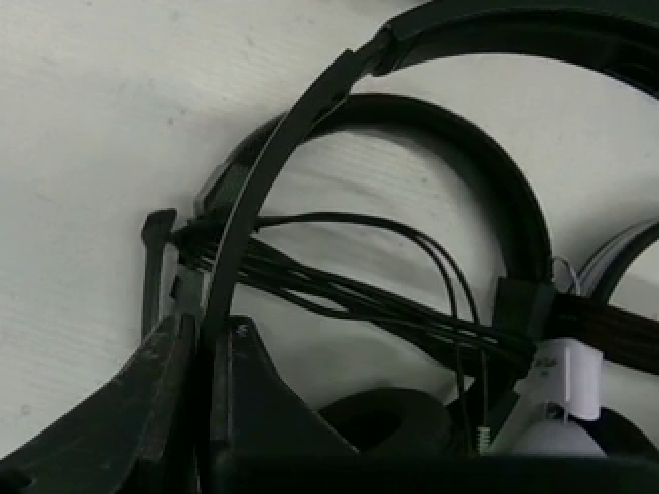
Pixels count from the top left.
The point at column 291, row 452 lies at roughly 83 millimeters from the camera.
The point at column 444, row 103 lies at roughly 369 millimeters from the camera.
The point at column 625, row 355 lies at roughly 353 millimeters from the camera.
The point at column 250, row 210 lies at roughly 134 millimeters from the camera.
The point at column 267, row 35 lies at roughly 346 millimeters from the camera.
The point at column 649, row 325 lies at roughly 348 millimeters from the camera.
